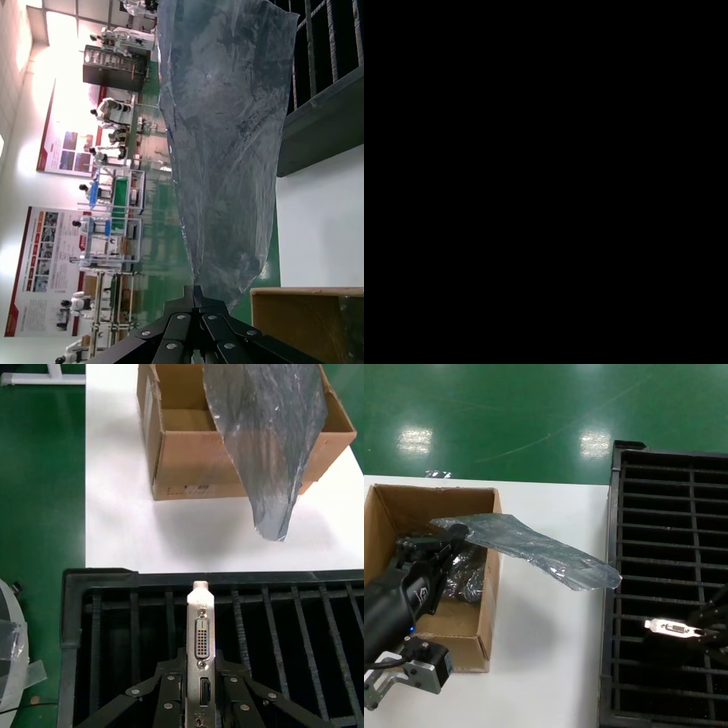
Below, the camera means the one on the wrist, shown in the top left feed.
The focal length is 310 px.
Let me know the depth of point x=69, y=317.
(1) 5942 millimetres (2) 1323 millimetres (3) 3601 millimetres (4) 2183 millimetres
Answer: (1) 5942 millimetres
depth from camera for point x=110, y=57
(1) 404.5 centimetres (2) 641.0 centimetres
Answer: (2) 641.0 centimetres
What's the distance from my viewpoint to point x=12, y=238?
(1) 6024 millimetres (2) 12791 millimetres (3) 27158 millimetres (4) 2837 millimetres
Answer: (1) 6024 millimetres
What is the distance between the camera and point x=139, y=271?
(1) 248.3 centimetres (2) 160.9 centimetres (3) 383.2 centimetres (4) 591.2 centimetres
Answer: (4) 591.2 centimetres
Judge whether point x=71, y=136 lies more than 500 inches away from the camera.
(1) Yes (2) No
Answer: (2) No
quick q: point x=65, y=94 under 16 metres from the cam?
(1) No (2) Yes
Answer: (2) Yes
